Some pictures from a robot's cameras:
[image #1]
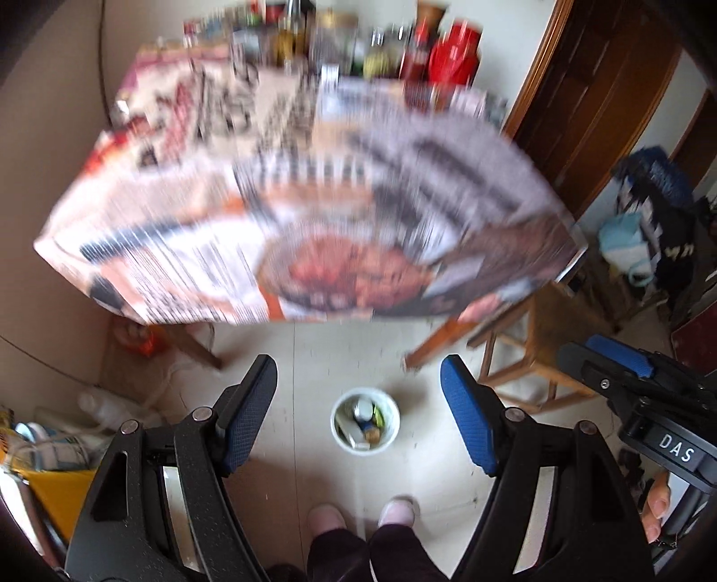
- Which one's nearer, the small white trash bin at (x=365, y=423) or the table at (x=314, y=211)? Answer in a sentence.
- Looking at the small white trash bin at (x=365, y=423) and the table at (x=314, y=211), the camera sits closer to the table.
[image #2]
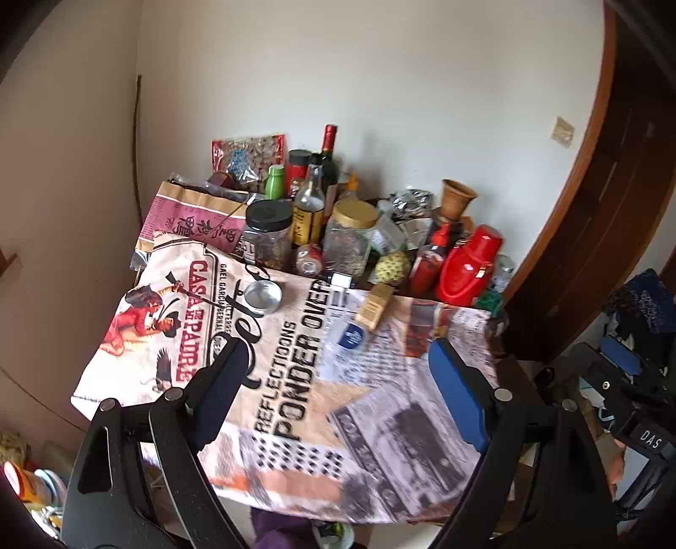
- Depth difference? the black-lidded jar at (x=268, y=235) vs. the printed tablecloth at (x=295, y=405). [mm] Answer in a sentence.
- Along the viewing axis, the black-lidded jar at (x=268, y=235) lies beyond the printed tablecloth at (x=295, y=405) by 104 mm.
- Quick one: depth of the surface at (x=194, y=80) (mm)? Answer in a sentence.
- The estimated depth of the surface at (x=194, y=80) from the camera is 526 mm.
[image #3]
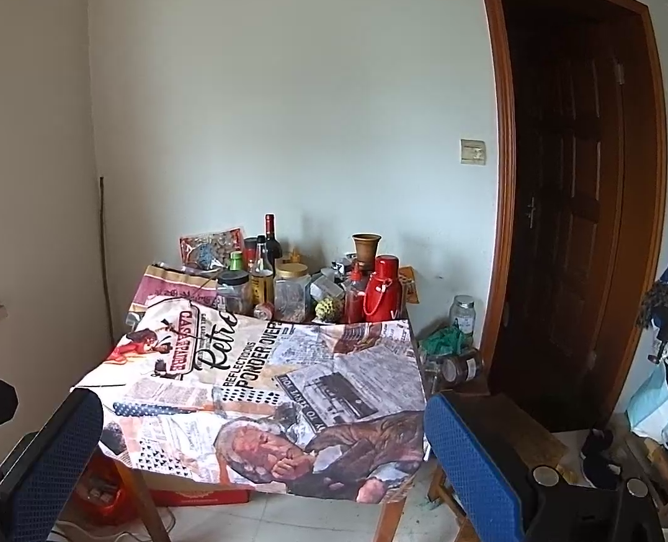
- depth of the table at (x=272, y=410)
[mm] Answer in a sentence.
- Looking through the camera, the table at (x=272, y=410) is about 680 mm away.
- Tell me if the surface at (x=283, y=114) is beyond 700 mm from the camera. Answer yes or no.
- Yes
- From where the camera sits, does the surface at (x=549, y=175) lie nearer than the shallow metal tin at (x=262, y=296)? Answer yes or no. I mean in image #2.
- No
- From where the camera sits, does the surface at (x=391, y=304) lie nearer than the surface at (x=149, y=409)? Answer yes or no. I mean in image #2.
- No
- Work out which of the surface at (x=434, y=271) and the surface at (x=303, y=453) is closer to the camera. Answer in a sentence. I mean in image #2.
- Of the surface at (x=434, y=271) and the surface at (x=303, y=453), nearest the camera position is the surface at (x=303, y=453).
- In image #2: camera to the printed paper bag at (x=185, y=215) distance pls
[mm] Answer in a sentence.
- The distance from the camera to the printed paper bag at (x=185, y=215) is 506 mm.
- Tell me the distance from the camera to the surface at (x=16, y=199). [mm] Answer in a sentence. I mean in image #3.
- The estimated depth of the surface at (x=16, y=199) from the camera is 868 mm.
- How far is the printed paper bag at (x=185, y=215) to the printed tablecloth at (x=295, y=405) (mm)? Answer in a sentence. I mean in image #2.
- A straight line from the printed paper bag at (x=185, y=215) to the printed tablecloth at (x=295, y=405) would be 460 mm long.
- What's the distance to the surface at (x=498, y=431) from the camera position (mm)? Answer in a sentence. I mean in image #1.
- The camera sees the surface at (x=498, y=431) at a depth of 63 mm.
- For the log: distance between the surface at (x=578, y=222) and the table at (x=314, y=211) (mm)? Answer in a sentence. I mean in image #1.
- The distance from the surface at (x=578, y=222) to the table at (x=314, y=211) is 1823 mm.
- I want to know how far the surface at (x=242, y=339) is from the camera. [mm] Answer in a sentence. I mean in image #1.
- The range from the camera to the surface at (x=242, y=339) is 875 mm.
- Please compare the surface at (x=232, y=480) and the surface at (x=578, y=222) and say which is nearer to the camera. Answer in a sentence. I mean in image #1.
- Of the two, the surface at (x=232, y=480) and the surface at (x=578, y=222), the one nearest the camera is the surface at (x=232, y=480).
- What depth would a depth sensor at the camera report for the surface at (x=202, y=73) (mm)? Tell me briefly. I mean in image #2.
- The depth of the surface at (x=202, y=73) is 515 mm.
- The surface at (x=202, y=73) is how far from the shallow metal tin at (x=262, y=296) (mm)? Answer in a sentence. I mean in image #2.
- In the real scene, the shallow metal tin at (x=262, y=296) and the surface at (x=202, y=73) are separated by 681 mm, point to point.
